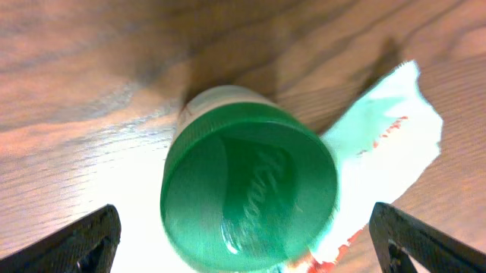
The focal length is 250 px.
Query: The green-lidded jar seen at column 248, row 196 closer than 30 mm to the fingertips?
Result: Yes.
